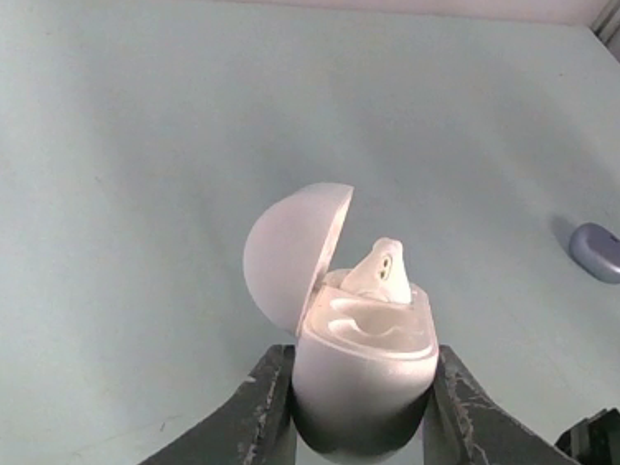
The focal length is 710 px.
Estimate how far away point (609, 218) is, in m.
0.71
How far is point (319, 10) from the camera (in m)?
0.73
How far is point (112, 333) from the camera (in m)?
0.42
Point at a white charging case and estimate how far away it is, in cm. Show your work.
Location: (356, 315)
Opposite edges: (300, 190), (394, 451)
Apparent span = sqrt((394 - 300)^2 + (451 - 190)^2) = 277 px
Real span ≈ 4.8 cm
Depth = focal length * real span / apparent span = 710 * 4.8 / 277 = 12.3 cm
